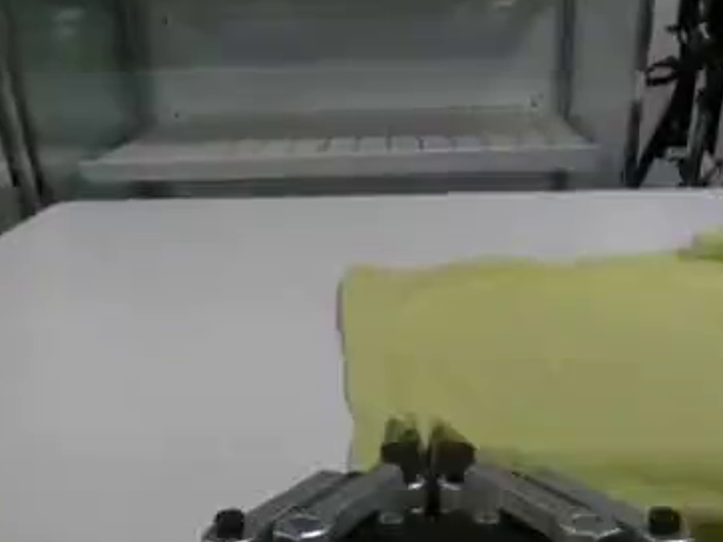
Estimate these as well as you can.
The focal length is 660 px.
Q: Give me the range from the camera to the surface at (638, 48).
A: ~95.3cm
Q: I need to know: is the surface at (670, 146) nearer the camera than the surface at (44, 200) is?
A: No
Q: How far into the scene is the surface at (251, 0), counting from the camera?
A: ~140.5cm
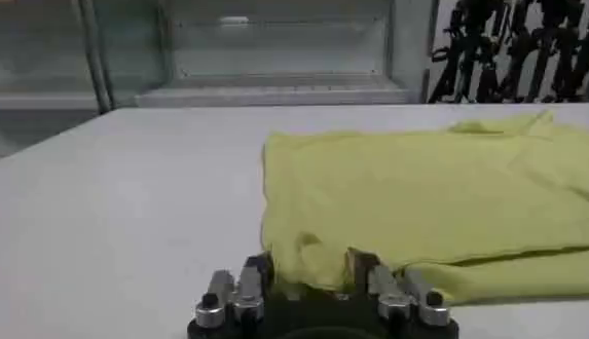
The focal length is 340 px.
Q: Give me the range from the camera to the surface at (491, 28).
A: ~111.1cm
Q: I need to know: is the surface at (58, 66) nearer the camera than the surface at (189, 38) is?
A: Yes
Q: How far into the scene is the surface at (109, 199), counting from the camera?
A: ~28.3cm
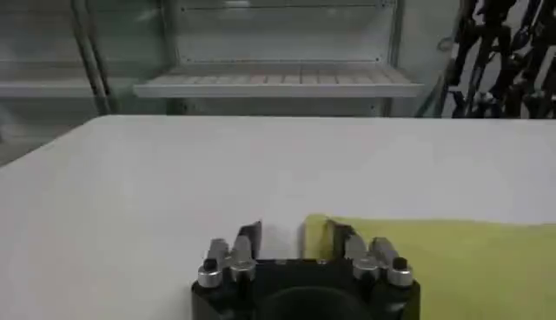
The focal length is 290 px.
Q: Give me the range from the camera to the surface at (283, 40).
A: ~116.8cm
Q: I need to know: is the surface at (414, 23) nearer the camera than the surface at (310, 50) is?
A: Yes
Q: How far into the scene is the surface at (288, 18), counting from the camera?
A: ~113.4cm
